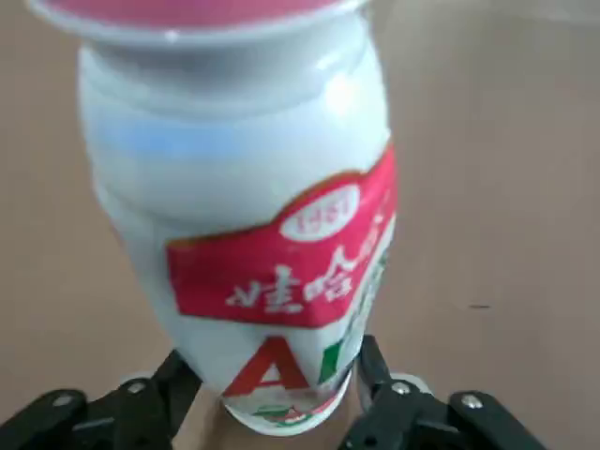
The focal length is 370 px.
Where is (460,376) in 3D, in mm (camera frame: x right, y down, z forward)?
(82, 76, 187)

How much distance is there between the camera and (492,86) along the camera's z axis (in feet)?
1.072

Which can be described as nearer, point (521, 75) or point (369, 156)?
point (369, 156)

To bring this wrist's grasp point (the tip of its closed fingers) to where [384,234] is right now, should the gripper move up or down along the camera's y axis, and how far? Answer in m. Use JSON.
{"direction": "up", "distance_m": 0.050}

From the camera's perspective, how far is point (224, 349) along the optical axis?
0.085 m

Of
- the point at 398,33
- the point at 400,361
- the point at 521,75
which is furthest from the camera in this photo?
the point at 398,33

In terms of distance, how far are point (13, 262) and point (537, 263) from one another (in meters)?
0.328

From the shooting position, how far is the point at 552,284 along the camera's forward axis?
0.708 ft

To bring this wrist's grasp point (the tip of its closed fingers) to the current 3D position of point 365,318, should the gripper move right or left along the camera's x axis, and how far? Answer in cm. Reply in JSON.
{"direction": "right", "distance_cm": 2.6}

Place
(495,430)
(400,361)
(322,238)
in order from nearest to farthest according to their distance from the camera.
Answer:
(322,238) → (495,430) → (400,361)

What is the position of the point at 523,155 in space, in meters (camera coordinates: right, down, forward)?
(0.170, -0.058, 0.277)

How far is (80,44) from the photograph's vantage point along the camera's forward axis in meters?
0.373

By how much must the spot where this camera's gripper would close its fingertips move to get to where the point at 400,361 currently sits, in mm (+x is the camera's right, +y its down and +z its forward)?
(61, 19, 36)

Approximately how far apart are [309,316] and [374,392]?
0.170 ft

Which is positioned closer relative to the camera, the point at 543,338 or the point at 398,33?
the point at 543,338

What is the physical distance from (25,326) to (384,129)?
231 mm

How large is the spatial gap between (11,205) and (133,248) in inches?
10.04

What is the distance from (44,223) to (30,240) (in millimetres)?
14

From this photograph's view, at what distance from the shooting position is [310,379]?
9.8 centimetres

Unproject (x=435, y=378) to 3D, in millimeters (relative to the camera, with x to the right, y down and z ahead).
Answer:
(69, 77, 187)

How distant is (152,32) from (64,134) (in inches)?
12.19

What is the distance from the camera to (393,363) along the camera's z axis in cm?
19.1

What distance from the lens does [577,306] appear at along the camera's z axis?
0.682 feet

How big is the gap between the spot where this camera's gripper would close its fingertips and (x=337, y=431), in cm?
5.5

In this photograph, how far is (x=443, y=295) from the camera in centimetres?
21.3

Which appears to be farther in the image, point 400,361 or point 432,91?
point 432,91

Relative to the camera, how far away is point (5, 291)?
0.216 meters
